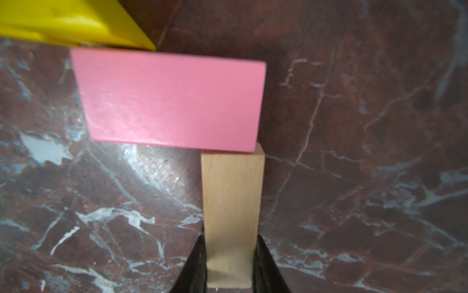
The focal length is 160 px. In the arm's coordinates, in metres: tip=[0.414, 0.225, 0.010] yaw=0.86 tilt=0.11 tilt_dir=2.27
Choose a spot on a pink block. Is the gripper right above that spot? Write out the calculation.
Pink block: at (160, 99)
Going straight down, the gripper lands at: (230, 240)
Offset right in the image ≈ -0.024 m
Offset up in the image ≈ 0.074 m
Image right, in the arm's axes = (cos(yaw), sin(yaw)) = (cos(0.86), sin(0.86)) = (0.652, 0.758)
Image up, in the arm's axes = (-sin(yaw), cos(yaw)) = (-0.758, 0.652)
Move = offset right × image right + offset up × image up = -0.024 × (0.652, 0.758) + 0.074 × (-0.758, 0.652) = (-0.072, 0.030) m
Goal = tip + move = (0.414, 0.225) + (-0.072, 0.030) = (0.342, 0.255) m
Length of the move = √((-0.072)² + 0.030²) = 0.078 m
Lined up (within 0.02 m)? 0.078 ≥ 0.02, so no
